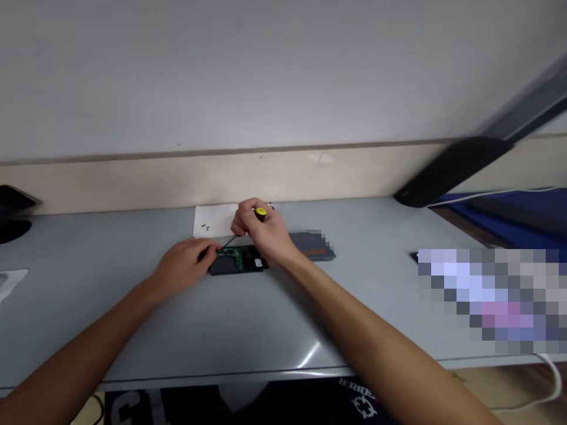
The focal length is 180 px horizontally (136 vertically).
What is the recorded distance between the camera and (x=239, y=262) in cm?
34.0

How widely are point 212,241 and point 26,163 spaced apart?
1.456 ft

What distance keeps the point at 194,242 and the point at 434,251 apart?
41.6 centimetres

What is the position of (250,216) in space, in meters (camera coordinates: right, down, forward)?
(-0.045, 0.008, 0.250)

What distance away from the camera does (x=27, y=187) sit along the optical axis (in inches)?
9.66

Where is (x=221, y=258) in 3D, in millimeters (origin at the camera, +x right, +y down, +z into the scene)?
(-116, 116, 338)

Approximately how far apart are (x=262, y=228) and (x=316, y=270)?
3.99 inches

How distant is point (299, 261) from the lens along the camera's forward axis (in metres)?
0.27

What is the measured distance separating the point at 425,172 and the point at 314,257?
0.38 m

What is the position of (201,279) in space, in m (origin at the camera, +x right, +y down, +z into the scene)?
(-0.132, 0.148, 0.282)

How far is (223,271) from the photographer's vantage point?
0.32 metres

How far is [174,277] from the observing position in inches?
9.92

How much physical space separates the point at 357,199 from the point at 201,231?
16.88 inches

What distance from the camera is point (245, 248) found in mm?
366

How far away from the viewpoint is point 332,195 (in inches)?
21.39

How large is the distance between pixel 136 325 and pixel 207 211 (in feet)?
0.99

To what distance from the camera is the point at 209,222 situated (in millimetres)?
400

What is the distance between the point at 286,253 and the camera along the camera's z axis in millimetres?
268
